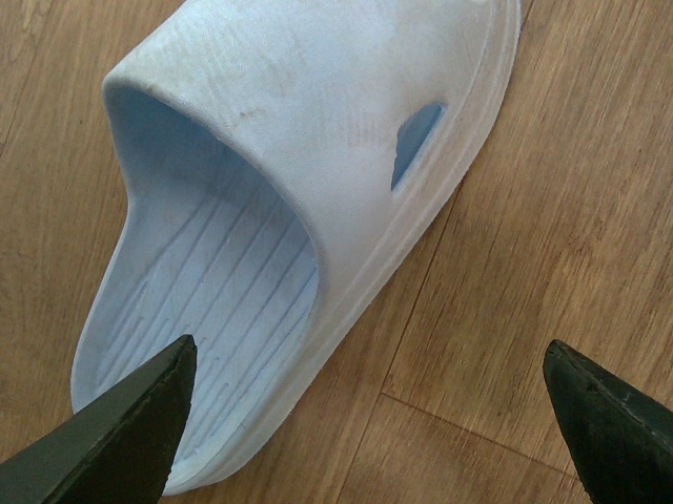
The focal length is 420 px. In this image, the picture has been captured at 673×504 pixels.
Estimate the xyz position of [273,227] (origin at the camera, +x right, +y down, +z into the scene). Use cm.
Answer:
(-2.3, -1.1, 15.1)

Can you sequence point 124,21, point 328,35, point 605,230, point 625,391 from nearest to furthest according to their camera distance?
point 625,391, point 328,35, point 605,230, point 124,21

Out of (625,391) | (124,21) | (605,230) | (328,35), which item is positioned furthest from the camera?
(124,21)

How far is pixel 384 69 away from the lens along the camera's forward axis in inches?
4.17

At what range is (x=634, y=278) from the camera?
127mm

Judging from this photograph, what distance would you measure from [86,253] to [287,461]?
125 mm

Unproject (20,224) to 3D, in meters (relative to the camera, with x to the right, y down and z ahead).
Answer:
(-0.150, -0.016, 0.197)

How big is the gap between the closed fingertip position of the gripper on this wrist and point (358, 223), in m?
0.034

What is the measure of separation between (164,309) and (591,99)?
165mm

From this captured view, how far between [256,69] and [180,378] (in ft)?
0.232

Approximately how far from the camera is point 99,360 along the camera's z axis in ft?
0.536

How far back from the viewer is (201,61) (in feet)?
0.311

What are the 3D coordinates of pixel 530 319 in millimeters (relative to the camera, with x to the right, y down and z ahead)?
(62, 20, 134)

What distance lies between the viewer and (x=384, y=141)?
0.357ft

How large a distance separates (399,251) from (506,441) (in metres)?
0.071

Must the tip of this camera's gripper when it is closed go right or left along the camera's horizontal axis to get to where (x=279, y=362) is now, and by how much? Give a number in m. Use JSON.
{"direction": "left", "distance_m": 0.028}

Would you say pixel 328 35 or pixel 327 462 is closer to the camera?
pixel 328 35

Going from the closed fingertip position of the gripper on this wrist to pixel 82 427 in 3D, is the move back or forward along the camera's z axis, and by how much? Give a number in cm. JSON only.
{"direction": "back", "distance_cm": 3.4}

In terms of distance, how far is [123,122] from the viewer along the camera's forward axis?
120mm

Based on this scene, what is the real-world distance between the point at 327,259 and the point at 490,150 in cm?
7.2

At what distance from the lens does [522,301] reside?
0.135 m

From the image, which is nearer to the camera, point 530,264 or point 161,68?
point 161,68

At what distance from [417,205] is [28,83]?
19.9cm

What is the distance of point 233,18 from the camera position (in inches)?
3.86

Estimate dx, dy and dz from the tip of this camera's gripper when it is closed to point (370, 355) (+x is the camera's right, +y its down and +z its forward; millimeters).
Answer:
(4, 12, 47)

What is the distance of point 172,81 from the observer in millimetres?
93
